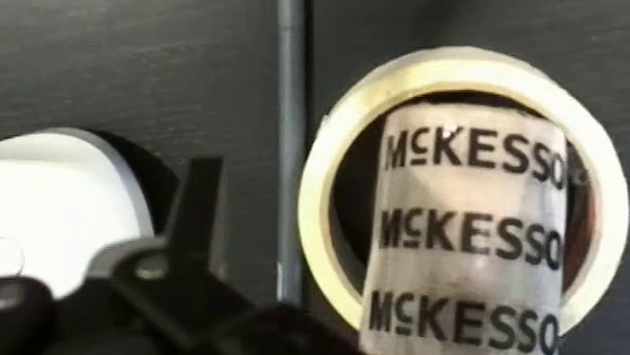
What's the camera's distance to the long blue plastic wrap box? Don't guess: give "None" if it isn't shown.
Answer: None
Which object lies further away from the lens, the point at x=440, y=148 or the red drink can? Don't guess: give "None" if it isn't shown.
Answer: None
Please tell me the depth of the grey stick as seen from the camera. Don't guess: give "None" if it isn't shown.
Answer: 10.4 inches
